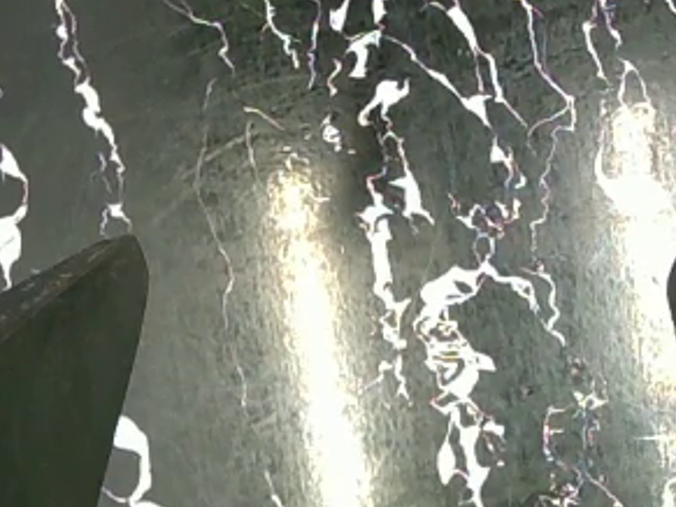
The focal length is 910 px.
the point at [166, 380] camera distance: 368 millimeters.
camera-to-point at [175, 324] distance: 364 millimeters.
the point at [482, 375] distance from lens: 355 millimeters.
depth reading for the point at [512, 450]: 358 millimeters.
